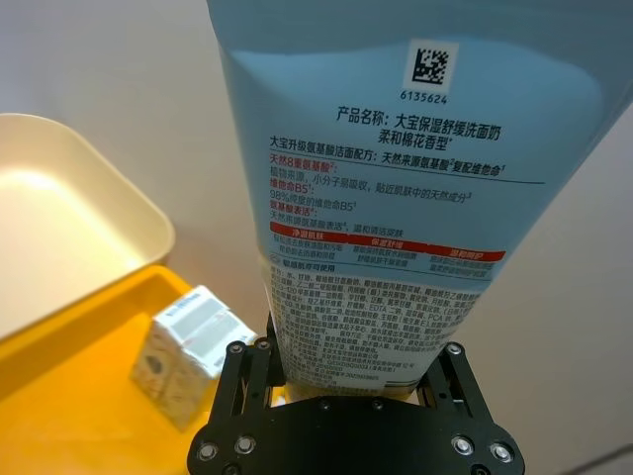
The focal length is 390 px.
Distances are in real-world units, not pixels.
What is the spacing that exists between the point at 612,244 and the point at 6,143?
59.5 centimetres

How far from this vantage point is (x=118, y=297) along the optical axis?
35.4cm

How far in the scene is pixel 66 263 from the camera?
0.422 m

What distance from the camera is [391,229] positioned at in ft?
0.274

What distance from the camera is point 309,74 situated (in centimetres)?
6.5

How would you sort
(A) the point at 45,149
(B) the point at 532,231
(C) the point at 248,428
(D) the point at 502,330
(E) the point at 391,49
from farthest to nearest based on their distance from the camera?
(A) the point at 45,149, (D) the point at 502,330, (B) the point at 532,231, (C) the point at 248,428, (E) the point at 391,49

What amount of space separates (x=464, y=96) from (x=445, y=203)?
0.022 m

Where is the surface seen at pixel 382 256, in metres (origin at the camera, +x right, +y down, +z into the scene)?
(0.015, 0.004, 0.089)

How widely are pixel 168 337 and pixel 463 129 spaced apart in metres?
0.303

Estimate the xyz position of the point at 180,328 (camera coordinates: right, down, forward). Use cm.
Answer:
(-11.4, 7.5, 32.0)

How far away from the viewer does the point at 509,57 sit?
61 mm

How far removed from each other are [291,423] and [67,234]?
1.450 ft

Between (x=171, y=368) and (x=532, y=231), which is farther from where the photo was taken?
(x=171, y=368)

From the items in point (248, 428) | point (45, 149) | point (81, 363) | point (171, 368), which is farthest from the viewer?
point (45, 149)

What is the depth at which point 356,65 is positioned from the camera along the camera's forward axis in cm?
6.3

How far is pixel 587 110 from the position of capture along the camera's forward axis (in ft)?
0.211

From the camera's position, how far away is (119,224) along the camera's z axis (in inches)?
18.27

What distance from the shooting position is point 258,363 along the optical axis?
142mm

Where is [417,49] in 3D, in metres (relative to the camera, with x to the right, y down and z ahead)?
(0.016, -0.030, 0.061)

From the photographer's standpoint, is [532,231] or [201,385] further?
[201,385]

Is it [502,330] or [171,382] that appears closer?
[502,330]

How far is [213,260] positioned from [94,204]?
17.6cm
